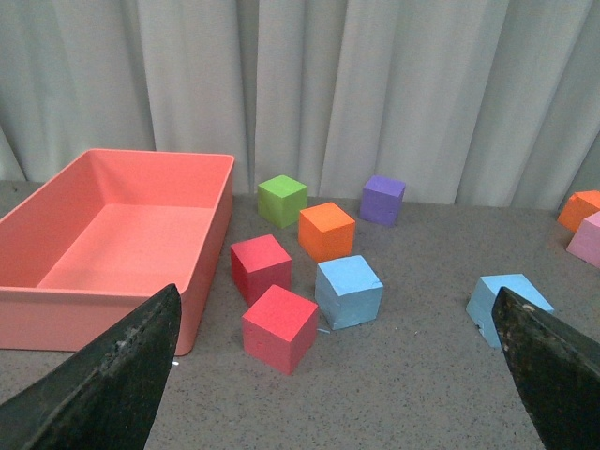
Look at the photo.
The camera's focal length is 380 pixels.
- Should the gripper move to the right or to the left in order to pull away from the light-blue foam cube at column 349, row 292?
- left
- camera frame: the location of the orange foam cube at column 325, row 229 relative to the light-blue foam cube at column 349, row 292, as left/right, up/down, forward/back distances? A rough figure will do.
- 19 millimeters to the left; 72 millimeters up; 107 millimeters forward
